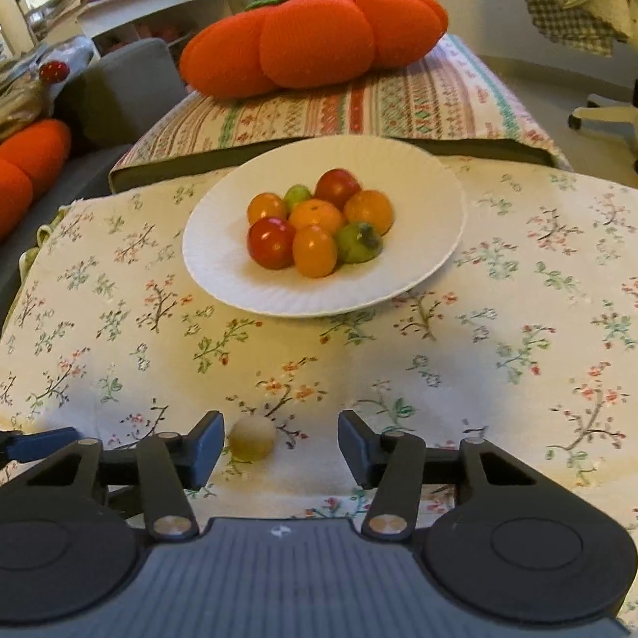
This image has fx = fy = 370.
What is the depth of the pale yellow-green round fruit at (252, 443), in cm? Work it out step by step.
Real size ≈ 2.5 cm
Endpoints: (252, 415), (252, 461)
Size in the image = 461 - 415 = 46 px
Depth = focal length · real size / size in the image = 370 · 2.5 / 46 = 20.1 cm
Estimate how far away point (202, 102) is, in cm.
44.0
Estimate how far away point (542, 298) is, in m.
0.205
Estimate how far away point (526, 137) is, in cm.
25.3
